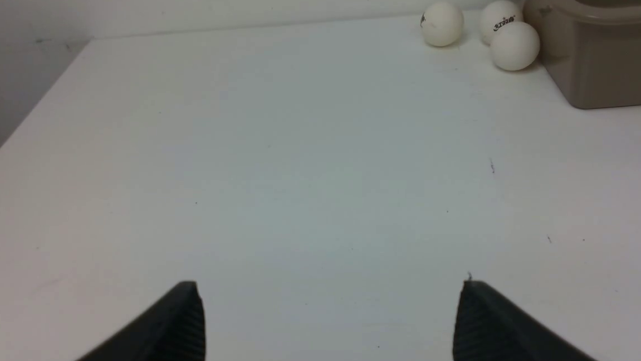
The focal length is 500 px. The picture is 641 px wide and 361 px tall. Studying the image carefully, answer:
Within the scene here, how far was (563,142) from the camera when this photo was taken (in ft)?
1.18

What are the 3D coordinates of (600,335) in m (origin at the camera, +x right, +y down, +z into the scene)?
(0.135, 0.075, 0.243)

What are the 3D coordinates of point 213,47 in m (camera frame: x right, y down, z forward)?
(-0.111, -0.138, 0.527)

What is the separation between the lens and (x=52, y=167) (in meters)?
0.38

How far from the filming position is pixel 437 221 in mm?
311

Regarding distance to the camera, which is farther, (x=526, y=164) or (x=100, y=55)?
(x=100, y=55)

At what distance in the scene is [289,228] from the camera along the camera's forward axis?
316 mm

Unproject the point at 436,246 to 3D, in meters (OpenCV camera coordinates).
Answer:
(0.068, 0.039, 0.295)

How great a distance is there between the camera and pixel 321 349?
0.819ft

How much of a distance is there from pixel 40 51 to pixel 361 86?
1.268ft

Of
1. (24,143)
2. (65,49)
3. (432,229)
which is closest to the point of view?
(432,229)

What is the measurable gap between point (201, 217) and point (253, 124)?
10.9 centimetres

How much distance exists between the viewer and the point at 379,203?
326 millimetres

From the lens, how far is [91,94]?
0.47m

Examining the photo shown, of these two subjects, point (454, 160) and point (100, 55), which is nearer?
point (454, 160)

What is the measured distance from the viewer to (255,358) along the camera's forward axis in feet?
0.82

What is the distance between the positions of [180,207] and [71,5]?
337 mm

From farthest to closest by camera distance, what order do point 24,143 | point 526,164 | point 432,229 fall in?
1. point 24,143
2. point 526,164
3. point 432,229

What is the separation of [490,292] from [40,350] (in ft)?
0.81

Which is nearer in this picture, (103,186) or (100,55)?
(103,186)

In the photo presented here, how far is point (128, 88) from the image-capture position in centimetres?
46.9

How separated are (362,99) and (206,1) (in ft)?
0.75

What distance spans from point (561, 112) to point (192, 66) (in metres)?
0.33
